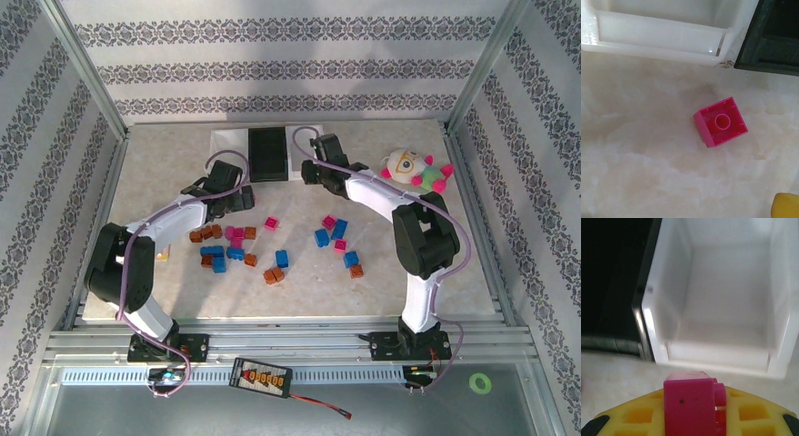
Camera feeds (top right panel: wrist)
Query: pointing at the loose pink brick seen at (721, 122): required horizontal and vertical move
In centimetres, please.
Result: 4.3 cm right / 0.1 cm up
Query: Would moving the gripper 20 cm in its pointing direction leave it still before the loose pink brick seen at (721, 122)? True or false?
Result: false
